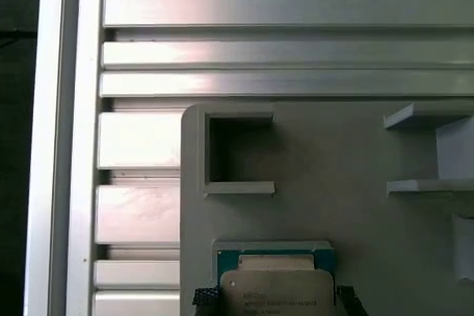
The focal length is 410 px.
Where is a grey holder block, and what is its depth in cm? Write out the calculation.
Pixel: (463, 141)
Endpoints: (436, 109), (438, 190)
Span in the image = √((438 − 436)² + (190 − 109)²) = 81 px
True span ≈ 3.5 cm
Depth = focal length × true span ÷ span in the image = 410 × 3.5 ÷ 81 = 17.7 cm
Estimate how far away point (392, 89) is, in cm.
22.7
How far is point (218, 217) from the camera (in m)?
0.214
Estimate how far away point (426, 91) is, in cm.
22.7
